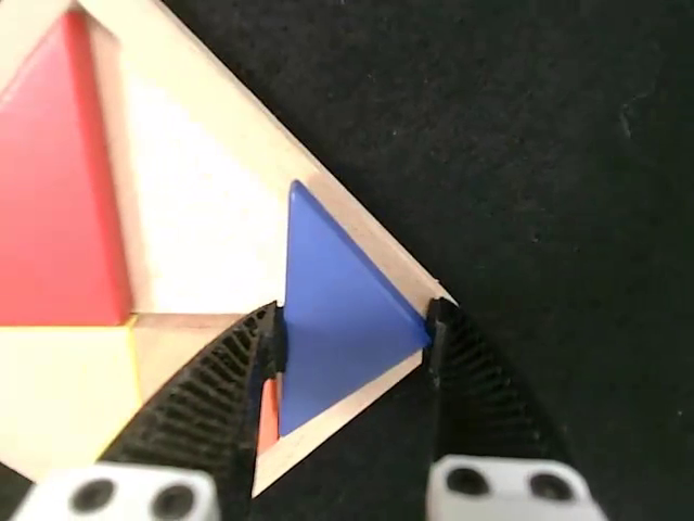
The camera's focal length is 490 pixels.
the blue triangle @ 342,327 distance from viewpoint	123 mm
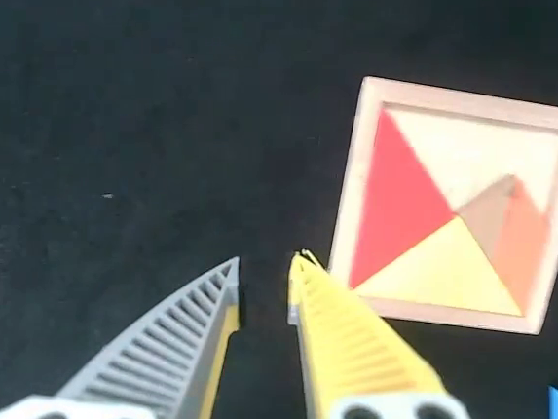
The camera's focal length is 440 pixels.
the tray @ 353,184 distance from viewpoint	223 mm
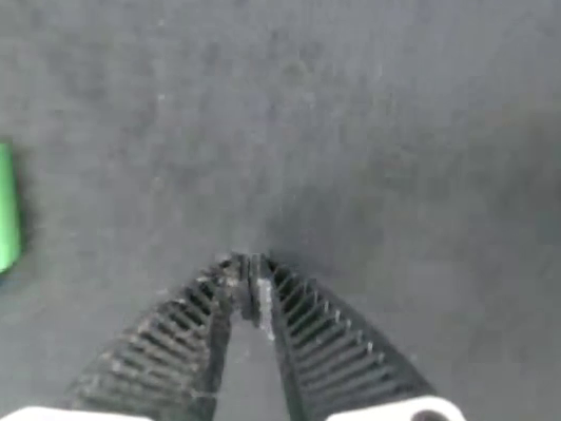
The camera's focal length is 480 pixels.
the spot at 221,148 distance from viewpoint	121 mm
